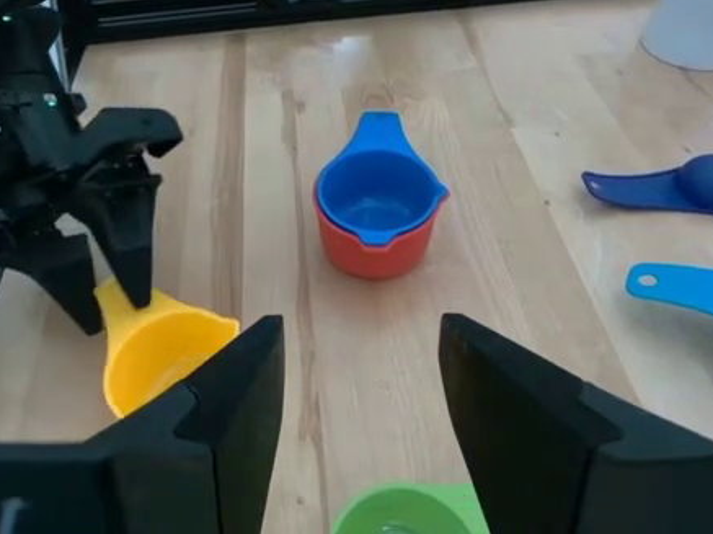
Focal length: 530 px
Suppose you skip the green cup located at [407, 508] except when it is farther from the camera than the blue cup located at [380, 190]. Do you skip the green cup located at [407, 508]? yes
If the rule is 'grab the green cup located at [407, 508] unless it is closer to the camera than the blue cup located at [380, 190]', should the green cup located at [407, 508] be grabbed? no
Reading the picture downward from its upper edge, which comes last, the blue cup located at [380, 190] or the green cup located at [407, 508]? the green cup
